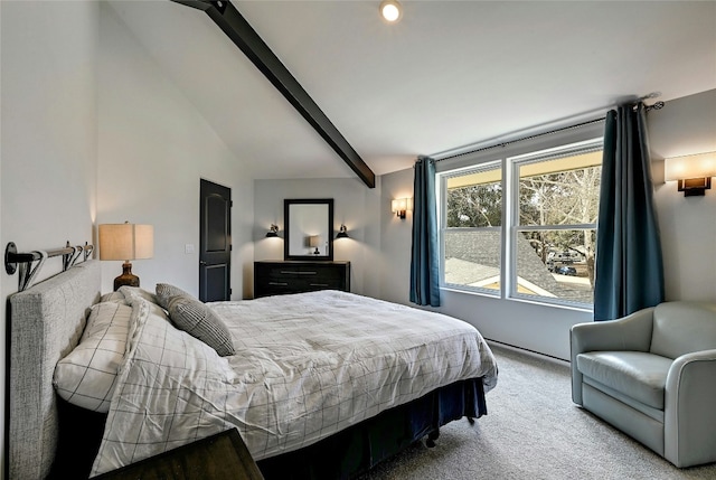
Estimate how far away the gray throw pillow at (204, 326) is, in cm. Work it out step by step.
Endpoints: (167, 304), (235, 349)
Real size: about 38.0 cm
Size in the image = sqrt((235 - 167)^2 + (349 - 304)^2) = 82 px
Focal length: about 320 px
Depth = focal length * real size / size in the image = 320 * 38.0 / 82 = 148.3 cm
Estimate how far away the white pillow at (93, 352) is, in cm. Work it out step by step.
Endpoints: (108, 301), (78, 407)
Real size: about 34.0 cm
Size in the image = sqrt((108 - 78)^2 + (407 - 301)^2) = 110 px
Depth = focal length * real size / size in the image = 320 * 34.0 / 110 = 98.9 cm
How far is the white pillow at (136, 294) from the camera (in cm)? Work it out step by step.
Endpoints: (115, 291), (155, 296)
Real size: about 24.4 cm
Size in the image = sqrt((155 - 115)^2 + (296 - 291)^2) = 40 px
Depth = focal length * real size / size in the image = 320 * 24.4 / 40 = 195.2 cm
